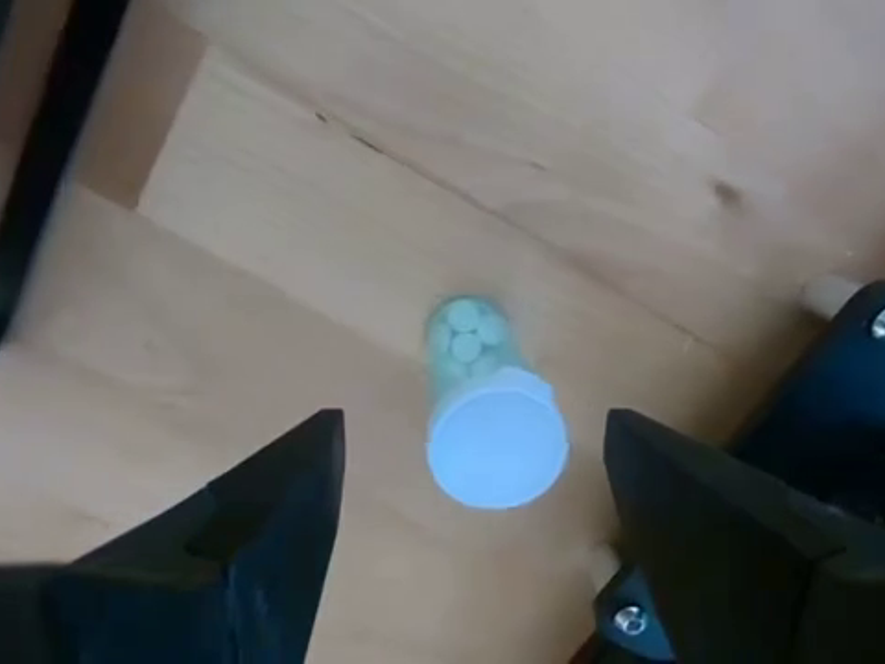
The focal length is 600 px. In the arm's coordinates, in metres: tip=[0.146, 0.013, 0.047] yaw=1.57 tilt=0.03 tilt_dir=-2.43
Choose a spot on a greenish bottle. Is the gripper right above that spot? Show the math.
Greenish bottle: pixel (489, 415)
Where the gripper would land: (491, 430)
Error right in the picture ≈ 0.000 m
Error up in the picture ≈ 0.004 m
Picture right, in the arm's axes = (cos(yaw), sin(yaw)) = (cos(1.57), sin(1.57)) = (0.001, 1.000)
Picture up, in the arm's axes = (-sin(yaw), cos(yaw)) = (-1.000, 0.001)
Move = error right · picture right + error up · picture up = 0.000 · (0.001, 1.000) + 0.004 · (-1.000, 0.001) = (-0.004, 0.000) m
Goal = tip + move = (0.146, 0.013) + (-0.004, 0.000) = (0.142, 0.013) m
Distance to move = √((-0.004)² + 0.000²) = 0.004 m
Lined up (within 0.02 m)? 0.004 < 0.02, so yes
